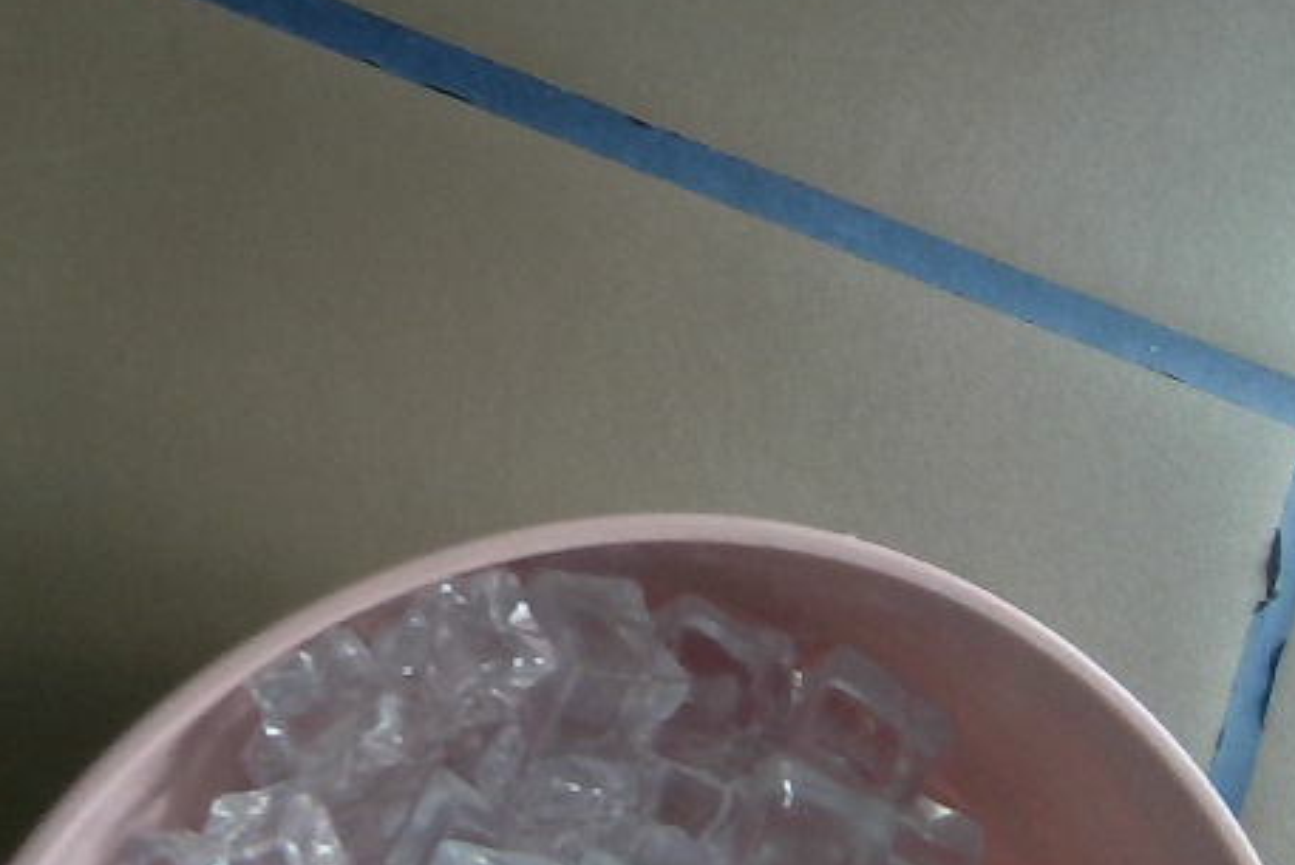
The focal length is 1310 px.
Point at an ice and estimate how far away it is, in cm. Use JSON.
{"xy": [862, 727], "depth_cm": 22.4}
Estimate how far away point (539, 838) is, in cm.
21.2
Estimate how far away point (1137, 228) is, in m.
0.29
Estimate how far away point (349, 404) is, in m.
0.26
